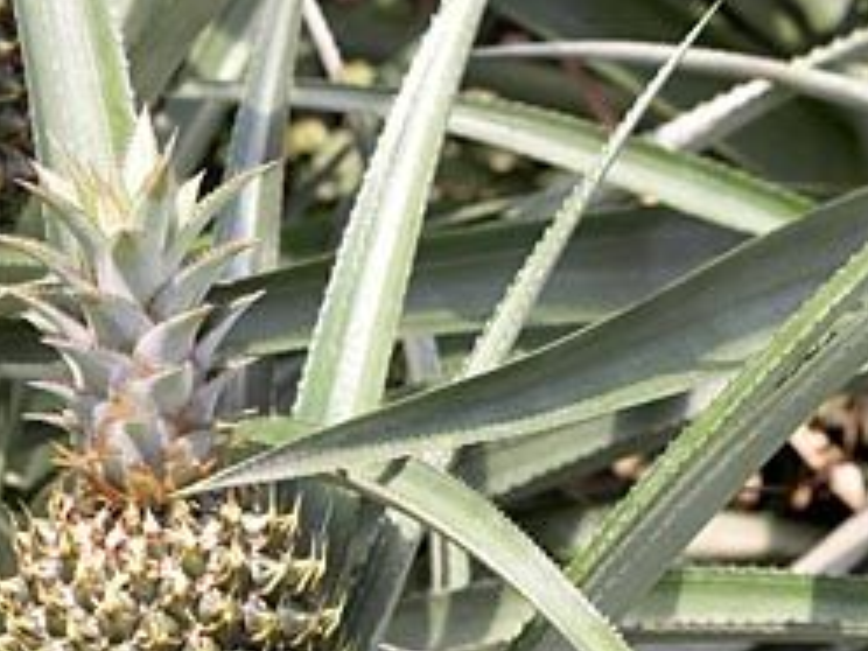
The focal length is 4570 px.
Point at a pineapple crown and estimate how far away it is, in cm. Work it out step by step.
Pixel: (138, 323)
Edge pixels: (138, 134), (148, 498)
Span in the image = sqrt((148 - 138)**2 + (498 - 134)**2) = 364 px
Actual span ~ 11.1 cm
Depth = focal length * actual span / span in the image = 4570 * 11.1 / 364 = 139.4 cm
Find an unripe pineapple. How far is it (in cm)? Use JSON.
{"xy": [166, 589], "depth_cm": 136.5}
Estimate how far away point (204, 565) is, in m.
1.368
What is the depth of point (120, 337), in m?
1.390
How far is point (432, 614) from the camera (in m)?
1.701
